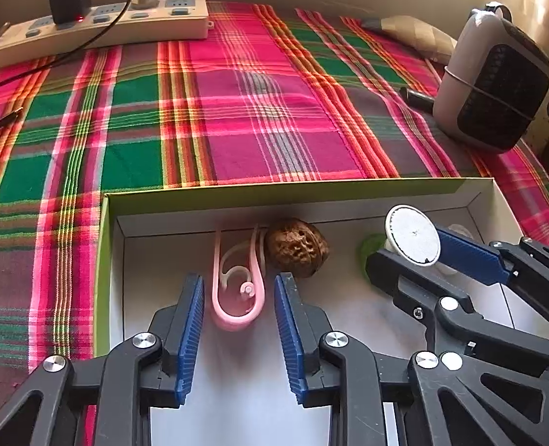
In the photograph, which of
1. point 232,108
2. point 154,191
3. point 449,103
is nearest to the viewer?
point 154,191

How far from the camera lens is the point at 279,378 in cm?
11.9

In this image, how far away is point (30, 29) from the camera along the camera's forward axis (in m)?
0.196

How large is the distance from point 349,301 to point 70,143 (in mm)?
193

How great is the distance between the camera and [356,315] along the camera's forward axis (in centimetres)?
14.1

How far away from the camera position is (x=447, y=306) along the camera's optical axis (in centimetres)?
9.4

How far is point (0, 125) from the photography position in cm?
15.1

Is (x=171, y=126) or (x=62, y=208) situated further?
(x=171, y=126)

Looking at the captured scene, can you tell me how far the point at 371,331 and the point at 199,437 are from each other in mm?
93

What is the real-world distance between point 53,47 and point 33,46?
0.99 inches

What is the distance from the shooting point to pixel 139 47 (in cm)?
23.2

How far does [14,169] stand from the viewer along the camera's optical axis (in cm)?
13.9

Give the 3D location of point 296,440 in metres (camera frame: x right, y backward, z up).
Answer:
(0.013, -0.105, -0.094)

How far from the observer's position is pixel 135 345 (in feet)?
0.238

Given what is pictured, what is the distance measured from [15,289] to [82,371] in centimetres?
8.7

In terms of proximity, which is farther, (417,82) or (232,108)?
(417,82)

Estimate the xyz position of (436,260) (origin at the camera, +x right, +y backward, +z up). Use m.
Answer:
(0.078, -0.129, -0.019)

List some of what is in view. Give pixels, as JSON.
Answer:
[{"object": "green jar", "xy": [375, 244]}]
